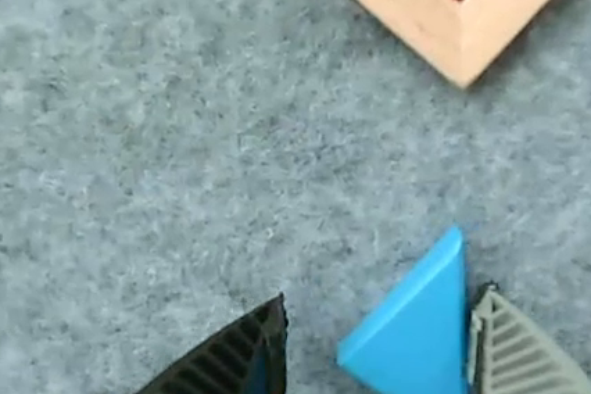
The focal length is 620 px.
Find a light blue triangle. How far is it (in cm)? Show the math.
Pixel: (414, 341)
Opposite edges: (343, 340), (466, 339)
Size in pixels = sqrt((466 - 343)**2 + (340 - 339)**2) = 123 px
Physical size ~ 2.4 cm
Distance = focal length * physical size / size in pixels = 620 * 2.4 / 123 = 12.1 cm
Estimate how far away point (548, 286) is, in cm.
12.1
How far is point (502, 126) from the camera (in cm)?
11.1
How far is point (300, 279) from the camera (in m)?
0.12
